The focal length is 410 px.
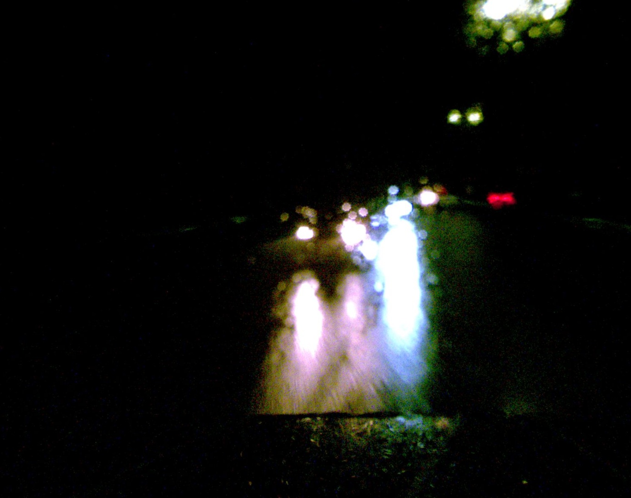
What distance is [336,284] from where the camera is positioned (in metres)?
10.0

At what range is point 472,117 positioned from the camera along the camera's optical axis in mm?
45414

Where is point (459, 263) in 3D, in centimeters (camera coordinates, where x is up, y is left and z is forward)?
(-32, -333, 957)

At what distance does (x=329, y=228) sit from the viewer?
396 inches

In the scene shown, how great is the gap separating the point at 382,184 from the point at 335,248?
56.7 meters

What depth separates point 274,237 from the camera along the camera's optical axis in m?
17.4

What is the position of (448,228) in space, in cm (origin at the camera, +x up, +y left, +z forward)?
(89, -595, 1842)

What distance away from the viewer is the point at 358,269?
9432 millimetres

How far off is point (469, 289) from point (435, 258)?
3294 mm

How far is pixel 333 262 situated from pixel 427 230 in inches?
376

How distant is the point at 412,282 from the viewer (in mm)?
7815

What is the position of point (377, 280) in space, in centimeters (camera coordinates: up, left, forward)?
(-61, -122, 816)

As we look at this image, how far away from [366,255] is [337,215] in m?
1.24

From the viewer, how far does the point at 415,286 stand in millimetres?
7486

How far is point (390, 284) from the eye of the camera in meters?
7.70

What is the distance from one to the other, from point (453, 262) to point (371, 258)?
2.13 meters

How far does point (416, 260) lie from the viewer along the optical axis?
10.2 metres
